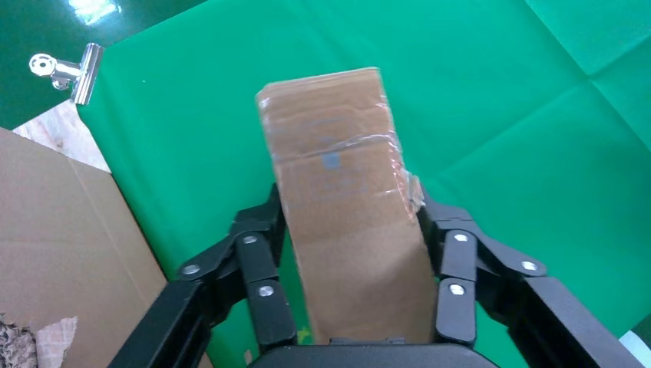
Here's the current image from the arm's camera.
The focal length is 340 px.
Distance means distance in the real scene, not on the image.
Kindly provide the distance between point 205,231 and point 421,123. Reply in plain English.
Point 205,231 and point 421,123 sit about 0.257 m from each other.
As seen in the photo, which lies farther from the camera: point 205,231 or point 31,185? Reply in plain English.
Of point 205,231 and point 31,185, the one with the larger depth is point 205,231.
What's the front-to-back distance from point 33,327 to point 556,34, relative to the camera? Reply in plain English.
The front-to-back separation from point 33,327 back to point 556,34 is 0.267 m.
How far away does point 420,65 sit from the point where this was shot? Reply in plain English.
Looking through the camera, point 420,65 is about 0.383 m away.
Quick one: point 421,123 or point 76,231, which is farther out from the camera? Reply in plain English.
Between point 76,231 and point 421,123, the greater distance from the camera belongs to point 421,123.
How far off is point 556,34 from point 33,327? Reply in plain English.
Point 33,327 and point 556,34 sit about 0.557 m from each other.
